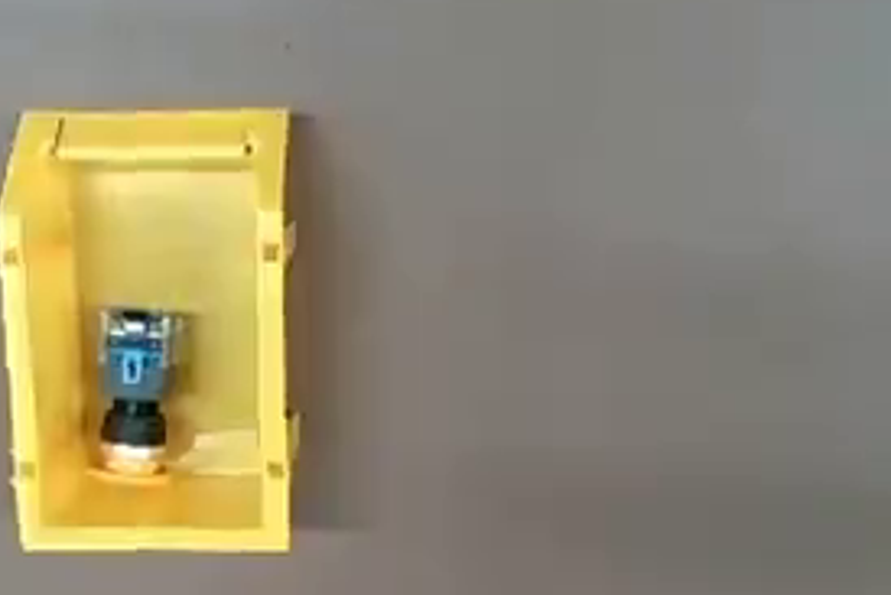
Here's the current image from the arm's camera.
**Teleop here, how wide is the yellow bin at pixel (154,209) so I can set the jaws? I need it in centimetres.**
10.9

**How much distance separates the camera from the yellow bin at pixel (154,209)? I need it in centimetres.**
55.8

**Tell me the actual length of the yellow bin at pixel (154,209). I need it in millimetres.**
181

